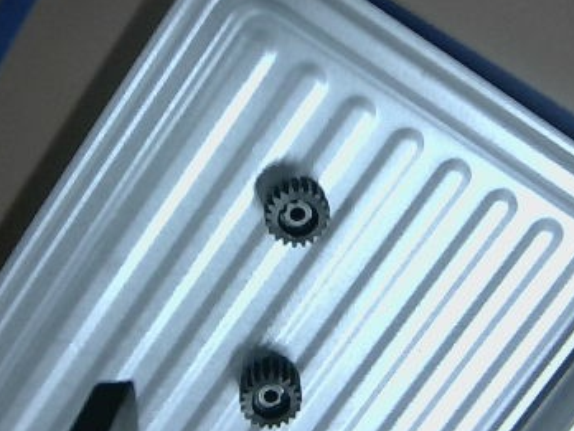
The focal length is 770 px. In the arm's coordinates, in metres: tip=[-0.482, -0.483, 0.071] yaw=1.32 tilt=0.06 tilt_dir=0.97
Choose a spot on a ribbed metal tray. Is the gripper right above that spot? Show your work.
Ribbed metal tray: at (490, 268)
Spot straight below the gripper: (327, 250)
Gap right in the image: about 0.057 m
Gap up in the image: about -0.008 m
Image right, in the arm's axes = (cos(yaw), sin(yaw)) = (cos(1.32), sin(1.32)) = (0.248, 0.969)
Image up, in the arm's axes = (-sin(yaw), cos(yaw)) = (-0.969, 0.248)
Move = gap right * image right + gap up * image up = 0.057 * (0.248, 0.969) + (-0.008) * (-0.969, 0.248) = (0.022, 0.053) m
Target = tip + move = (-0.482, -0.483) + (0.022, 0.053) = (-0.460, -0.430) m
Length of the move = sqrt(0.022^2 + 0.053^2) = 0.057 m
Lined up (within 0.02 m)? 0.057 >= 0.02, so no
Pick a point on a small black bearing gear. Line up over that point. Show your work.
Small black bearing gear: at (296, 205)
Spot straight below the gripper: (327, 250)
Gap right in the image: about -0.010 m
Gap up in the image: about 0.019 m
Image right, in the arm's axes = (cos(yaw), sin(yaw)) = (cos(1.32), sin(1.32)) = (0.248, 0.969)
Image up, in the arm's axes = (-sin(yaw), cos(yaw)) = (-0.969, 0.248)
Move = gap right * image right + gap up * image up = -0.010 * (0.248, 0.969) + 0.019 * (-0.969, 0.248) = (-0.021, -0.005) m
Target = tip + move = (-0.482, -0.483) + (-0.021, -0.005) = (-0.503, -0.488) m
Length of the move = sqrt((-0.021)^2 + (-0.005)^2) = 0.022 m
Lined up before the move (within 0.02 m)? 0.022 >= 0.02, so no
